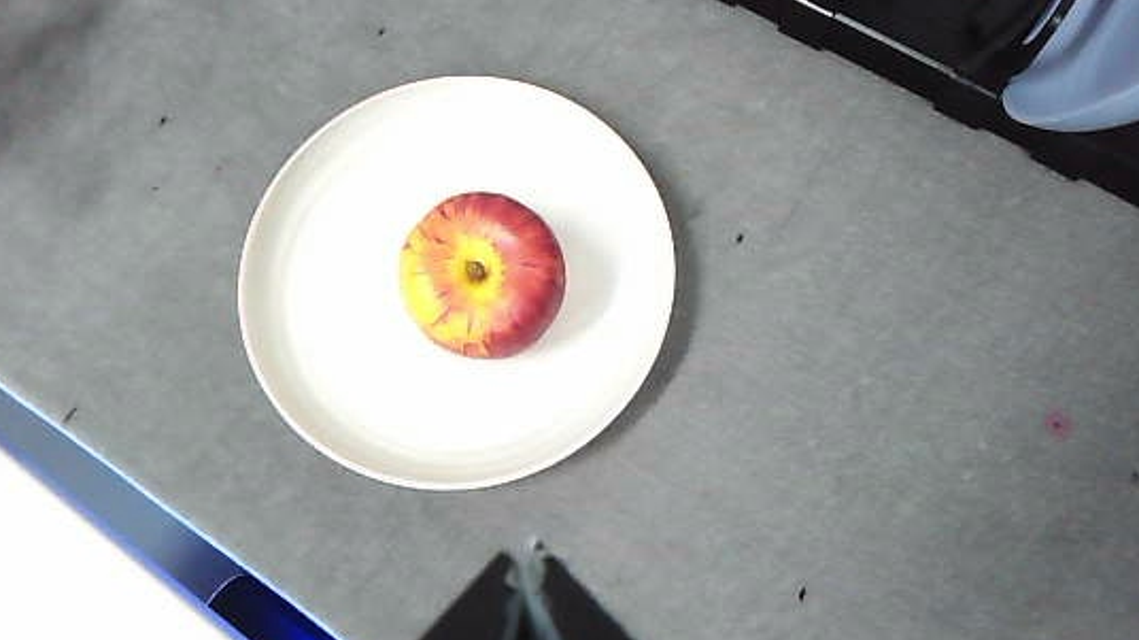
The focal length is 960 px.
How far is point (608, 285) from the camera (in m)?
0.44
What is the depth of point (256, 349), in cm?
43.4
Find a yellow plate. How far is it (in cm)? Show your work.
Pixel: (338, 371)
Endpoints: (241, 282), (672, 282)
Apparent size = 672 - 241 = 431 px
True size ~ 19.7 cm
Distance = focal length * true size / apparent size = 960 * 19.7 / 431 = 43.9 cm
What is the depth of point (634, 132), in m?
0.47
